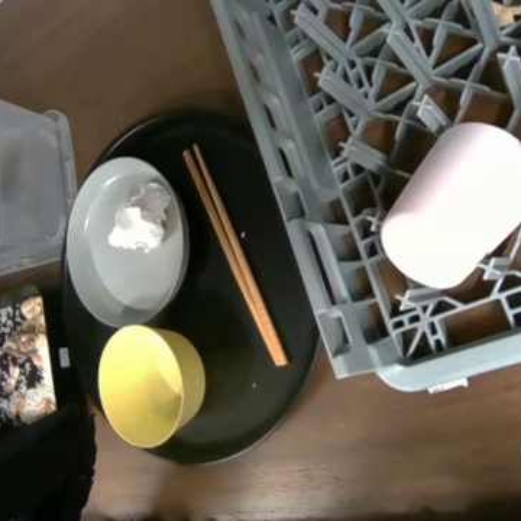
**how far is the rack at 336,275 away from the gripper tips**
Estimated at 24.3cm.

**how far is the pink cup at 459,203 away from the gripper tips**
Estimated at 20.1cm.

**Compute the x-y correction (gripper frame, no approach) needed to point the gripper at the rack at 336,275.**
Move 1.2cm to the right and 7.9cm down.

